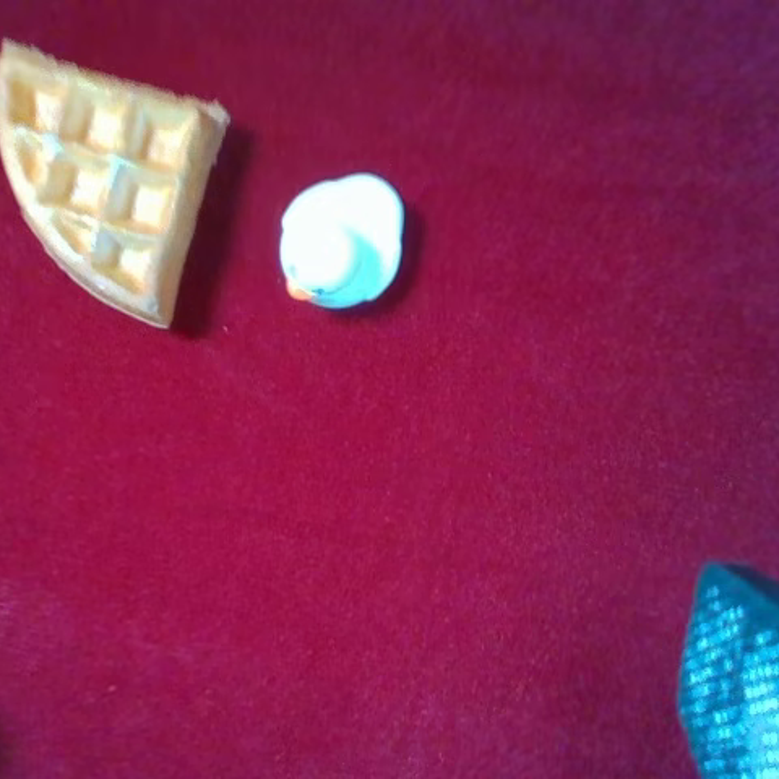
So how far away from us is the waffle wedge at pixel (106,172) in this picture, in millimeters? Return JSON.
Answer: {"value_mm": 357}
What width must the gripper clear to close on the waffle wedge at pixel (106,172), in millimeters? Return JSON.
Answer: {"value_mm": 73}
